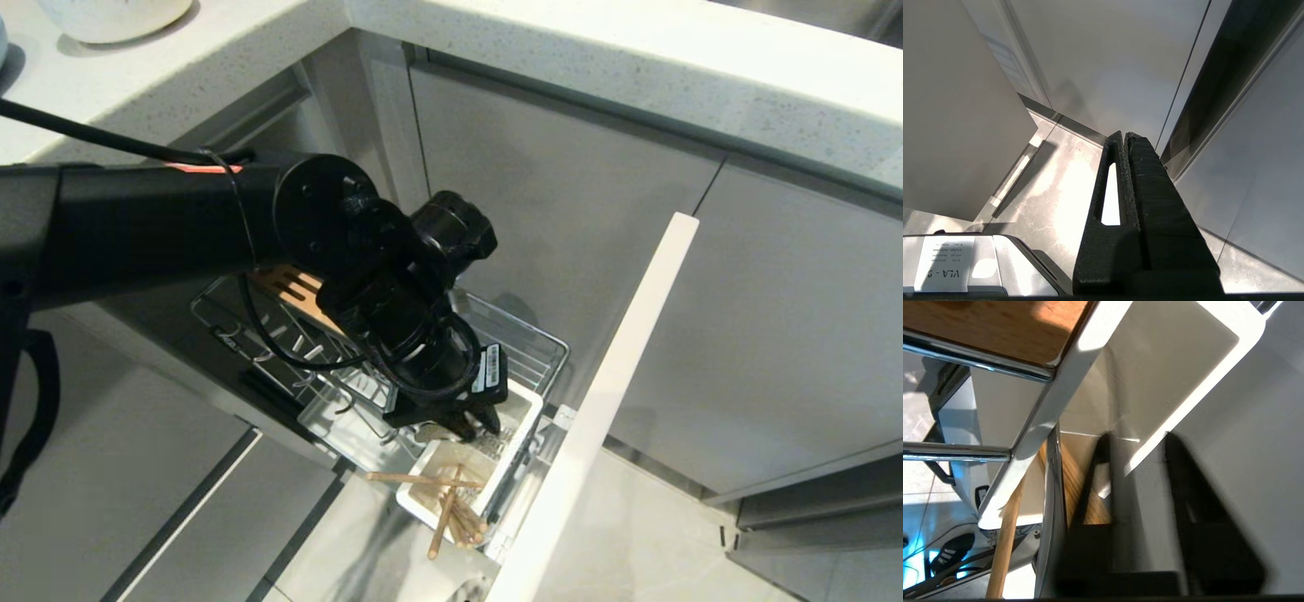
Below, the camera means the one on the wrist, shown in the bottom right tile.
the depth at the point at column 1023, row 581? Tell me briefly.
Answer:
It's roughly 15.4 inches from the lens.
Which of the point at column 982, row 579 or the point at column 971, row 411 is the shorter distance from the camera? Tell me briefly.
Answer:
It looks like the point at column 982, row 579 is nearer.
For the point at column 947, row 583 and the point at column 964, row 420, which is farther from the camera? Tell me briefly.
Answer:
The more distant is the point at column 964, row 420.
